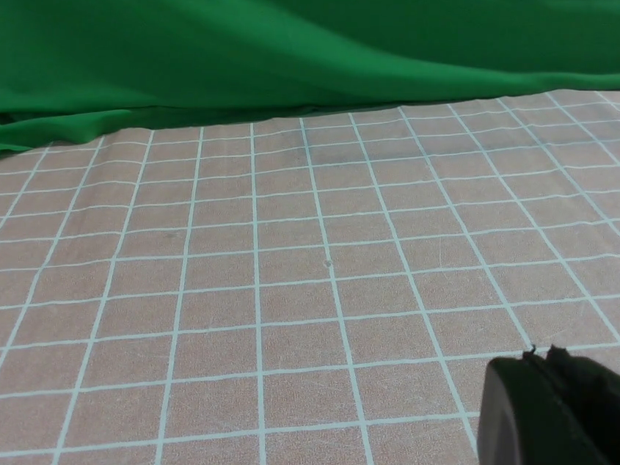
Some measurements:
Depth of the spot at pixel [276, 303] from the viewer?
402 mm or so.

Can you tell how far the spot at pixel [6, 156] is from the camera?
Roughly 612 mm from the viewpoint.

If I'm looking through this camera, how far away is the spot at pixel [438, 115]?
It's roughly 636 mm from the lens.

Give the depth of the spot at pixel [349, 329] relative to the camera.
Roughly 378 mm.

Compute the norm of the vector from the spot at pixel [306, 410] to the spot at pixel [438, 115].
388 mm

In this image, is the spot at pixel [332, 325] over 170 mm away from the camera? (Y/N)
Y.

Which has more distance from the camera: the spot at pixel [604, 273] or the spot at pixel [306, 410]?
The spot at pixel [604, 273] is further away.

